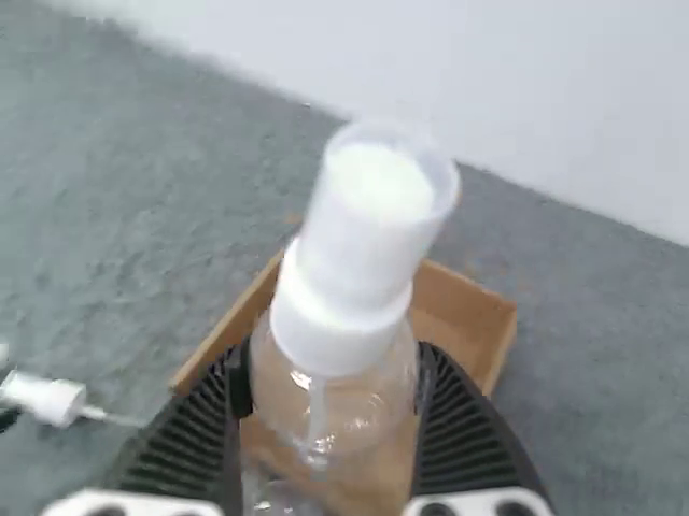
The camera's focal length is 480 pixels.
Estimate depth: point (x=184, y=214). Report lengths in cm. Around 42.6 centimeters.
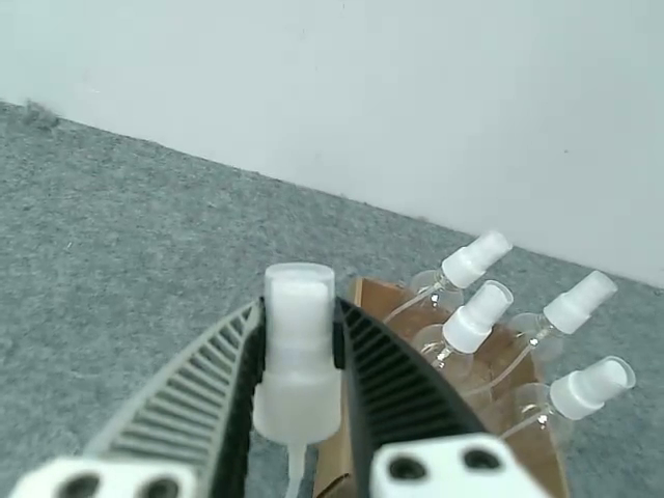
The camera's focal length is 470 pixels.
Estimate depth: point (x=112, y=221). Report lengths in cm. Around 39.5 centimeters.
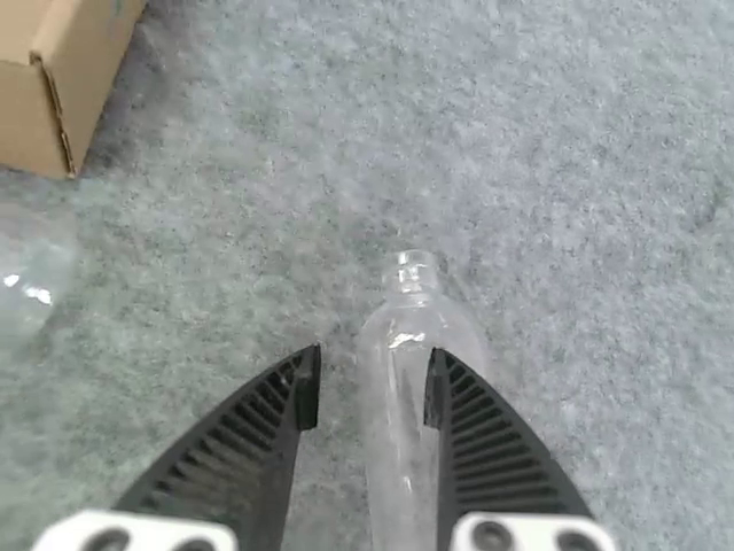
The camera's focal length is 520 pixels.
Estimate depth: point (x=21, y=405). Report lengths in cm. Around 14.1 centimeters.
